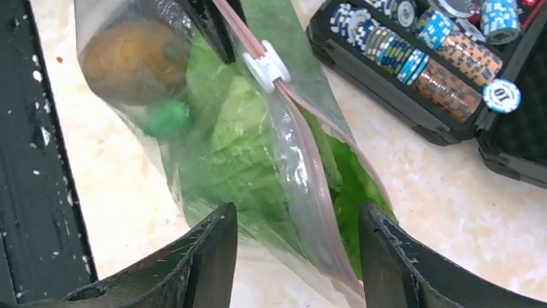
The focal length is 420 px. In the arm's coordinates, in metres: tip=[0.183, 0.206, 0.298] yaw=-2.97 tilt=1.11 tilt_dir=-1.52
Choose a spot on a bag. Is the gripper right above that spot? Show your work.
Bag: pixel (256, 145)
Going straight down, the gripper lands at: (298, 211)
Gap right in the image ≈ -0.016 m
Gap up in the image ≈ 0.022 m
Image right, in the arm's axes = (cos(yaw), sin(yaw)) = (cos(-2.97), sin(-2.97)) = (-0.985, -0.171)
Image up, in the arm's axes = (-sin(yaw), cos(yaw)) = (0.171, -0.985)
Move = gap right × image right + gap up × image up = -0.016 × (-0.985, -0.171) + 0.022 × (0.171, -0.985) = (0.020, -0.019) m
Goal = tip + move = (0.183, 0.206) + (0.020, -0.019) = (0.203, 0.187) m
Length of the move = √(0.020² + (-0.019)²) = 0.028 m
Lined up (within 0.02 m)? 0.028 ≥ 0.02, so no
